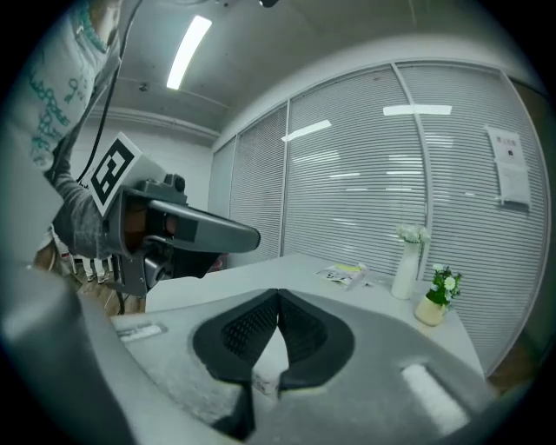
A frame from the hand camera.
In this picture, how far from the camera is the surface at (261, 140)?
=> 62.0 inches
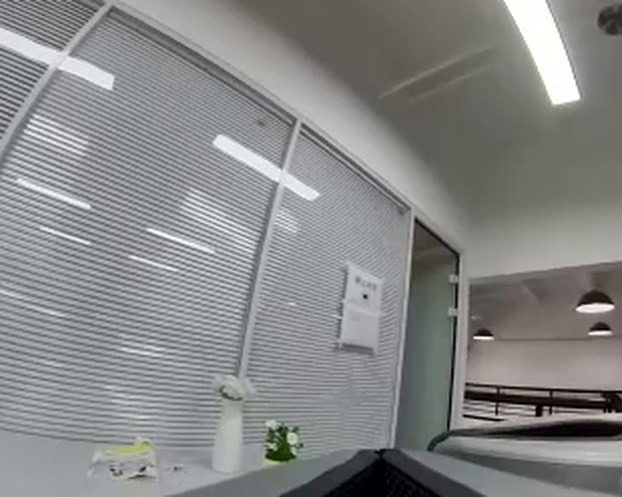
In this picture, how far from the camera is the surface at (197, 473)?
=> 31.2 inches
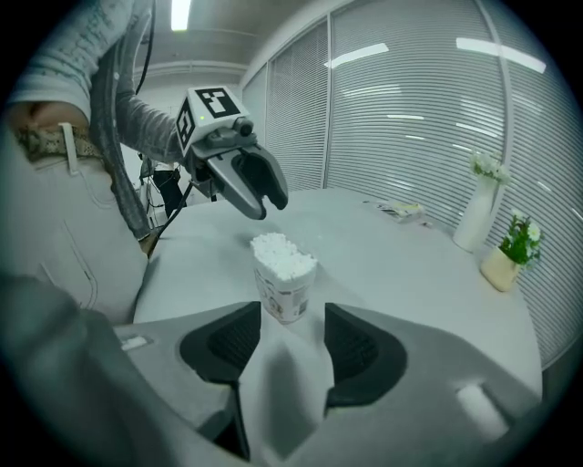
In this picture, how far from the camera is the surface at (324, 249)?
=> 10.5 inches
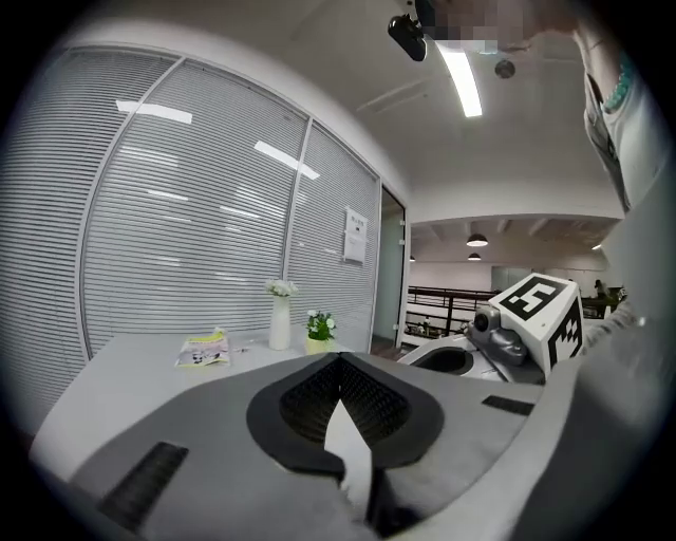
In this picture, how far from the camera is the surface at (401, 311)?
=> 99.7 inches
